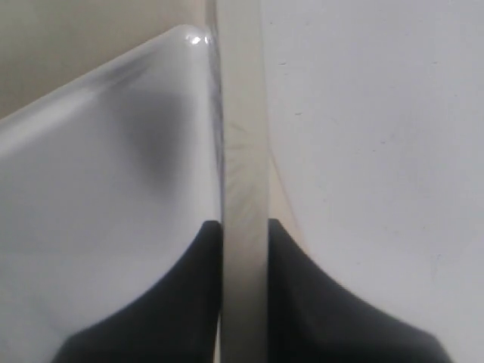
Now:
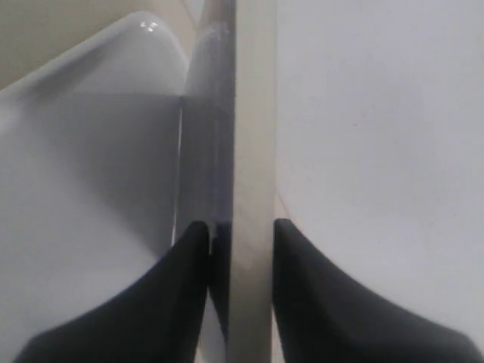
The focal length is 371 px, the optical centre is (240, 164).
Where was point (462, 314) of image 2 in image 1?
[461, 350]
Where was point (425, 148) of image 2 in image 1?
[438, 181]
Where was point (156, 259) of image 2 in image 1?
[177, 258]
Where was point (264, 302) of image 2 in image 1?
moved
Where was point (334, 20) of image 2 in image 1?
[363, 54]
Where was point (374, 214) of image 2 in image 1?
[384, 240]
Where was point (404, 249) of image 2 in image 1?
[409, 279]
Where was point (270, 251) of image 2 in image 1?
moved
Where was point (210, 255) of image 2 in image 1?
moved
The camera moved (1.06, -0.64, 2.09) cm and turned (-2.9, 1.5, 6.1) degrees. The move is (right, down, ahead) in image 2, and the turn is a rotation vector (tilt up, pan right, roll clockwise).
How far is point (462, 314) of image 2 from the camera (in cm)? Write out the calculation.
In image 1: (461, 350)
Lens distortion: small
Without the rotation = (461, 350) rotated by (2.9, -1.5, -6.1) degrees = (460, 302)
Parallax in y = 302 − 314 = -12 px
Pixels from centre = 302 − 164 = 138 px
Depth = (focal length × move down − pixels from centre × move ahead) ÷ parallax = (371 × (-0.64) − 138 × 2.09) ÷ (-12) = (-237.44 − 288.42) ÷ (-12) = -525.86 ÷ (-12) = 43.8 cm
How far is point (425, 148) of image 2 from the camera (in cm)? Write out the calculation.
In image 1: (438, 181)
Lens distortion: small
Without the rotation = (438, 181) rotated by (2.9, -1.5, -6.1) degrees = (425, 142)
Parallax in y = 142 − 148 = -6 px, too small to triangulate
Depth by eye ≈ 31.1 cm
